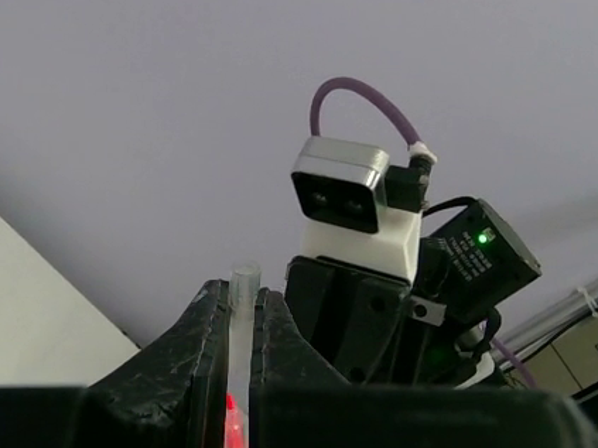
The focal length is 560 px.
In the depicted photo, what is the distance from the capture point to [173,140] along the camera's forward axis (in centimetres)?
74.4

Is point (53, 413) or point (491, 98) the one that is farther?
point (491, 98)

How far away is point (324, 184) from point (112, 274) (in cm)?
63.9

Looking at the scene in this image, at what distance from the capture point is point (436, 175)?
742 mm

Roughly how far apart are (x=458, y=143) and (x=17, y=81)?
58.4 centimetres

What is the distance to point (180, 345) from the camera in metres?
0.098

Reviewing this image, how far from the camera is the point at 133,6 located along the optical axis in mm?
682

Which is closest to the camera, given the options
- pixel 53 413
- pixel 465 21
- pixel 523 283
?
pixel 53 413

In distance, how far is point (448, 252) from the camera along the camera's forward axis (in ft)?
1.043

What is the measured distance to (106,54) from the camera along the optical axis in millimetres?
703

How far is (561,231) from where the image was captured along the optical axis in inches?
30.11

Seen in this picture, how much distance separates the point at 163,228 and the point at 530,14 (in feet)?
1.778

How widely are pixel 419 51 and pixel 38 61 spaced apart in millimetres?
485

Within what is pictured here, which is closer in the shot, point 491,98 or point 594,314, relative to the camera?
point 491,98

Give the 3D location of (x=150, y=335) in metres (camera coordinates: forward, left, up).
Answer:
(0.858, 0.234, -0.176)

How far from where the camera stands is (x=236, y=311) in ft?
0.435

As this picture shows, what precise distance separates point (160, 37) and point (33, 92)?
0.628 ft

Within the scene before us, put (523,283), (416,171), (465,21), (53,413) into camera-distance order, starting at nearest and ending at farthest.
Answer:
(53,413)
(416,171)
(523,283)
(465,21)

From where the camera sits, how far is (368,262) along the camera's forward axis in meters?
0.270

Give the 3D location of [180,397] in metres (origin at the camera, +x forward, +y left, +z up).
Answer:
(0.074, 0.016, -0.024)

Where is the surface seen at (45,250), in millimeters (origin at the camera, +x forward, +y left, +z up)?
(807, 379, -40)

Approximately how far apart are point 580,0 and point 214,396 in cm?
71.9

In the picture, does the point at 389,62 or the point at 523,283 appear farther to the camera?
the point at 389,62
